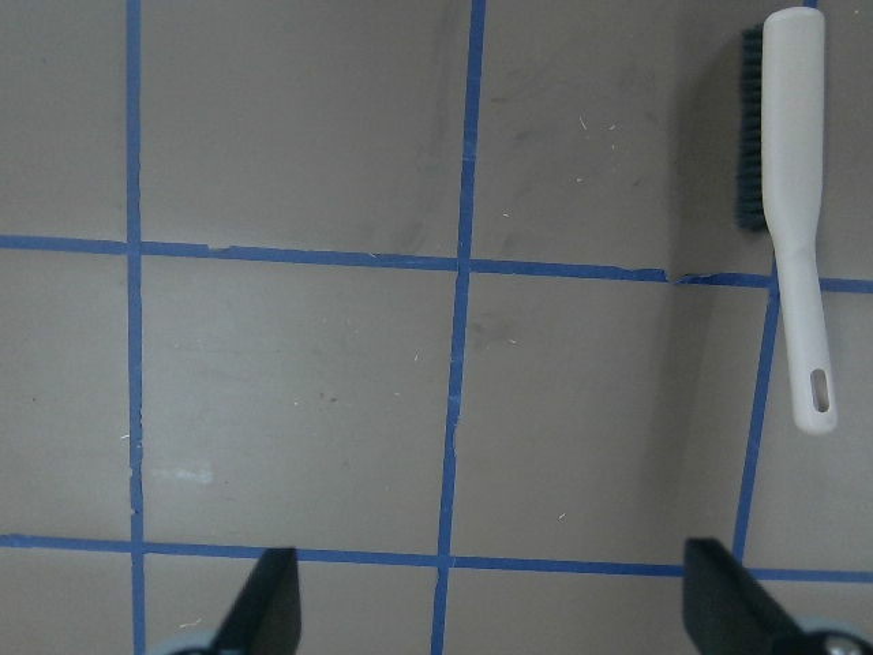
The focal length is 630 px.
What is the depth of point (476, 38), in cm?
44.5
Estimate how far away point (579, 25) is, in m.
0.444
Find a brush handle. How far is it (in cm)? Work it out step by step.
Pixel: (810, 375)
Endpoints: (794, 250), (817, 434)
Apparent size = sqrt((817 - 794)^2 + (434 - 250)^2) = 185 px
Real size: about 12.0 cm
Depth = focal length * real size / apparent size = 630 * 12.0 / 185 = 40.9 cm
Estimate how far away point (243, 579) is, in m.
0.511
